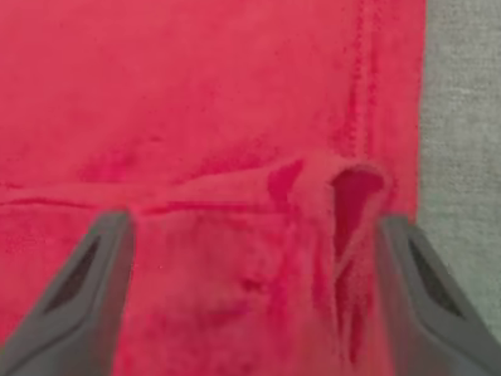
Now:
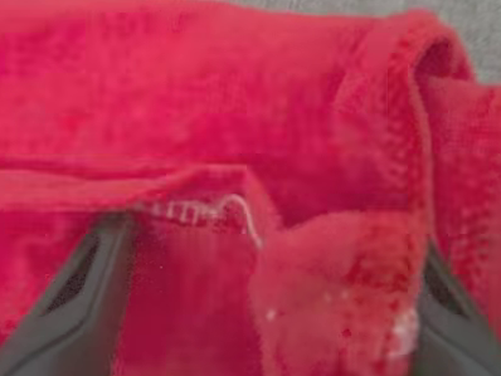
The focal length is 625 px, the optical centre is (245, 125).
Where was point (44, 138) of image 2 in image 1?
out of view
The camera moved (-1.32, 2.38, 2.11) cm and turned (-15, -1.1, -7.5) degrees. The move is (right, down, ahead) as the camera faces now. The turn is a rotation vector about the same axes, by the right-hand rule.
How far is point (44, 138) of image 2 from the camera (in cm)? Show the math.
In image 1: out of view, so can't triangulate
Depth by eye ≈ 12.2 cm
